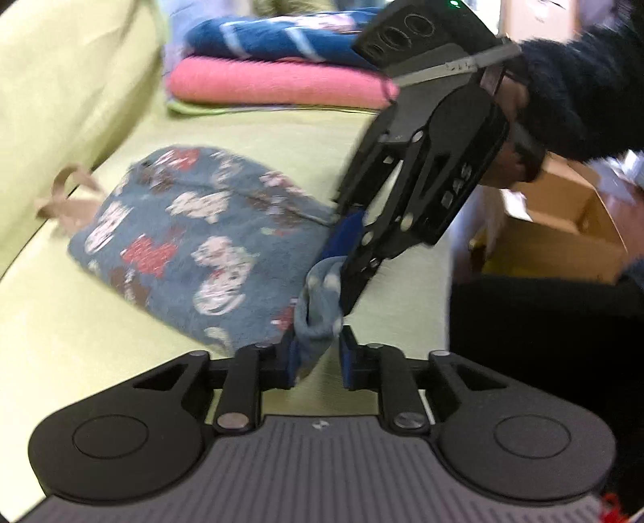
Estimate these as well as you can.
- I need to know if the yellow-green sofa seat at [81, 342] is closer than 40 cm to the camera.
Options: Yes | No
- Yes
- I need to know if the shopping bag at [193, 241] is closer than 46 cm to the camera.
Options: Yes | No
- Yes
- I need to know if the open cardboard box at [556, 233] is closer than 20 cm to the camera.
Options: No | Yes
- No
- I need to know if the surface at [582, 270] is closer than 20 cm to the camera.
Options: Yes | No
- No
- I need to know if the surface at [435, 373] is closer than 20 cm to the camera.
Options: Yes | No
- Yes
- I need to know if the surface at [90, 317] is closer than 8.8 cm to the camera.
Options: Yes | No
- No
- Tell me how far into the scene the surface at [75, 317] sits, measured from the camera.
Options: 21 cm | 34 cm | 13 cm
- 21 cm
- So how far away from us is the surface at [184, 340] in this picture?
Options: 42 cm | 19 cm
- 19 cm
